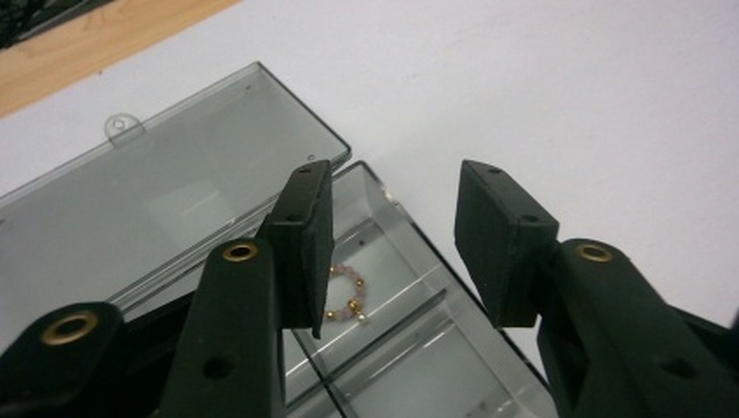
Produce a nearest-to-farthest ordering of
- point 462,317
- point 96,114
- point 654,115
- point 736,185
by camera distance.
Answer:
point 462,317 < point 736,185 < point 654,115 < point 96,114

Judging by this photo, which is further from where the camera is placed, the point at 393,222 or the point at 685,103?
the point at 685,103

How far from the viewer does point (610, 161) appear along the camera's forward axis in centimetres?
20.4

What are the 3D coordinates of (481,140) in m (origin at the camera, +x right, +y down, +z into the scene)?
(0.064, -0.040, 0.216)

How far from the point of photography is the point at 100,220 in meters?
0.21

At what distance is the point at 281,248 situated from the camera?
0.08 meters

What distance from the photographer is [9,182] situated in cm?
22.3

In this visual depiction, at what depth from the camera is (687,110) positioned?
215 millimetres

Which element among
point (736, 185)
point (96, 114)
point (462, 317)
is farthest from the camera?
point (96, 114)

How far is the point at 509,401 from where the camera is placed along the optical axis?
157 millimetres

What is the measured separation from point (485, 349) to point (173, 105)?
0.23 m

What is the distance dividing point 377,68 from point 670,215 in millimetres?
182

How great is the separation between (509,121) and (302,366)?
173 mm

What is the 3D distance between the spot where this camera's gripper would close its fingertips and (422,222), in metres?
0.09

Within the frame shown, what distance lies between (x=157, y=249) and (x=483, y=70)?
0.712 feet

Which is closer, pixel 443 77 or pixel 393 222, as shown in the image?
pixel 393 222

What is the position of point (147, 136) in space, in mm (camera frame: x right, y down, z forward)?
(-137, -45, 231)

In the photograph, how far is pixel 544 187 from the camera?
0.657 ft

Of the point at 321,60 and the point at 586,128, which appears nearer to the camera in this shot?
the point at 586,128

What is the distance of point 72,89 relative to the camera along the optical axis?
0.25 meters

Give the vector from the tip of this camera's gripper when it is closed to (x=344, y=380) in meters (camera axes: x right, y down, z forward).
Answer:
(-0.016, 0.079, 0.057)

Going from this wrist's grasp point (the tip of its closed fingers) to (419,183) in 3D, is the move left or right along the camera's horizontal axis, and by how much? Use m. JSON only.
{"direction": "right", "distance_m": 0.022}

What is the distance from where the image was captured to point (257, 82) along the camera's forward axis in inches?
9.66

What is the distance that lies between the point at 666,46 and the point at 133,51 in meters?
0.37

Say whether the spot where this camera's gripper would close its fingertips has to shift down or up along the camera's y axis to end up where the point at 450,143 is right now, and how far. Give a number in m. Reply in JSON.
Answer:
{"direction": "up", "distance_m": 0.033}

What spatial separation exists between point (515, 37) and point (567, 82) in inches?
1.87

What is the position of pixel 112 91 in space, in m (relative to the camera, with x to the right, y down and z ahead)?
(-0.171, -0.078, 0.249)
